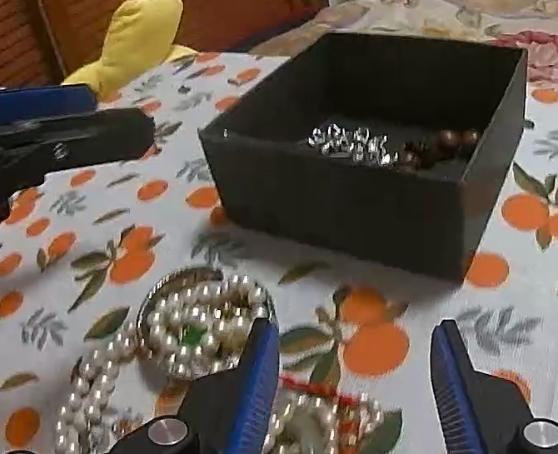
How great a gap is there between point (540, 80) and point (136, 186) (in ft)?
2.773

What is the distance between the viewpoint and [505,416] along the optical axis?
0.081m

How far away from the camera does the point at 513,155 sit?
0.258 meters

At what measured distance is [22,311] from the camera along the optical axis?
0.855ft

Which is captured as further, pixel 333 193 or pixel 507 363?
pixel 333 193

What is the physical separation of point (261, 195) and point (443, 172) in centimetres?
9.8

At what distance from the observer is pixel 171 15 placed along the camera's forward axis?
2.138ft

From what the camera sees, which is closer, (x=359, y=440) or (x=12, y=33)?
(x=359, y=440)

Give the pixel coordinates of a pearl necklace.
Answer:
[191, 326]

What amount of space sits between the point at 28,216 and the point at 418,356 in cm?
28.1

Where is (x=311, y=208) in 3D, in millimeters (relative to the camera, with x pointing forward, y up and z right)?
(226, 8, 14)

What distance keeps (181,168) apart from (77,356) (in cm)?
14.7

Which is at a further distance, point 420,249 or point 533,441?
point 420,249

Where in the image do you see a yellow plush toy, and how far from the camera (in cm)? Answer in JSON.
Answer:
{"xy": [133, 39], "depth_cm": 61.8}

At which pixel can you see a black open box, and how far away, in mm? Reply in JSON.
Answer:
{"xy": [341, 197], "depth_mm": 210}

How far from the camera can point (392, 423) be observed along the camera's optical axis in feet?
0.556

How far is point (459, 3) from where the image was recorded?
3.916ft

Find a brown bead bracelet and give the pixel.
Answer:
(446, 138)

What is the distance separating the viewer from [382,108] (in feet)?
1.021

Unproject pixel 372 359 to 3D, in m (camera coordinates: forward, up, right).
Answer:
(0.192, -0.052, 0.035)

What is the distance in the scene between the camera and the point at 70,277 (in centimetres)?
27.3
